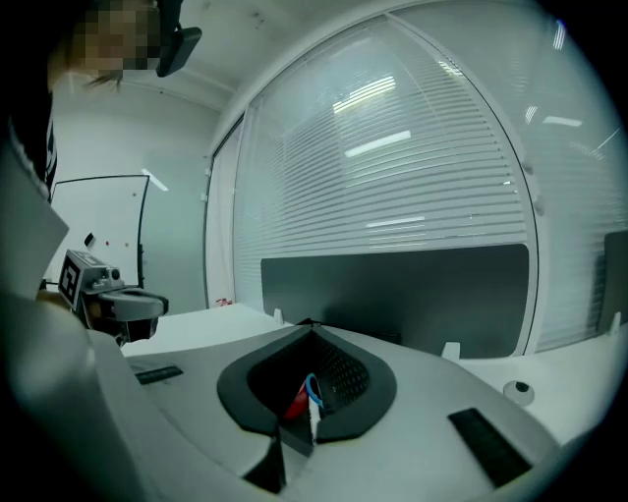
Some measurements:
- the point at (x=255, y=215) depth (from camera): 0.729 meters
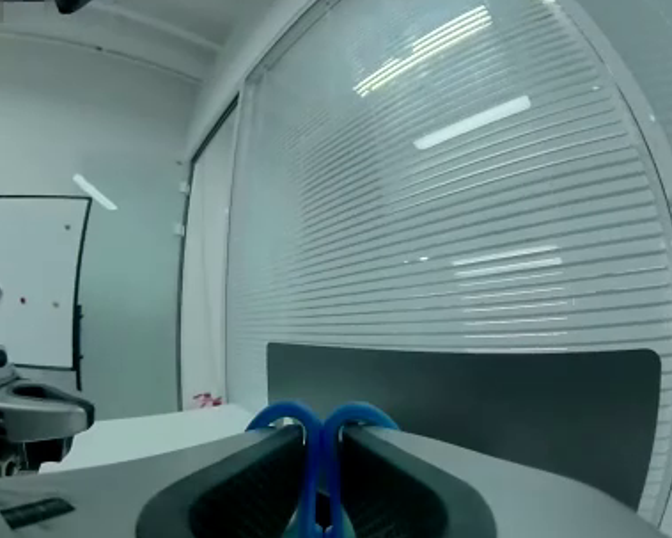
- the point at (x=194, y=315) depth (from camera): 1.594 meters
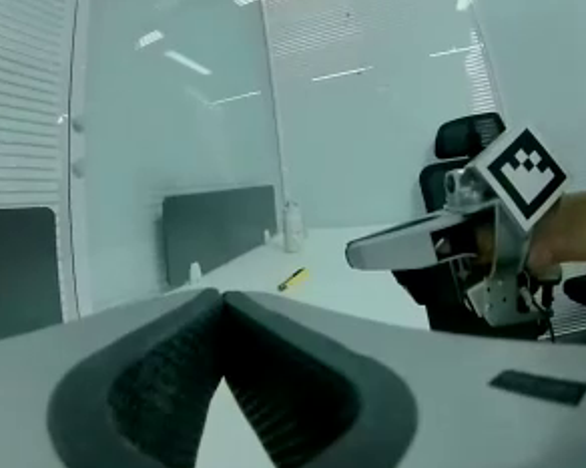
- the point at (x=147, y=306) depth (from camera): 0.097 meters
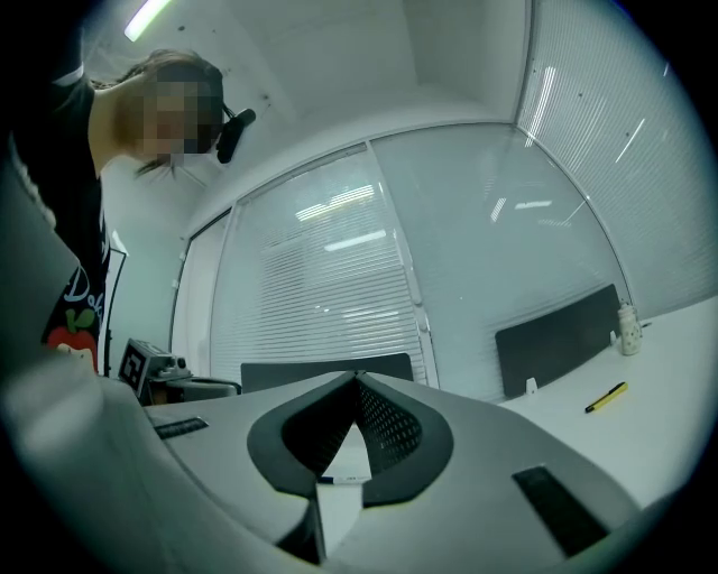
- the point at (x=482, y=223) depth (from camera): 0.619 meters
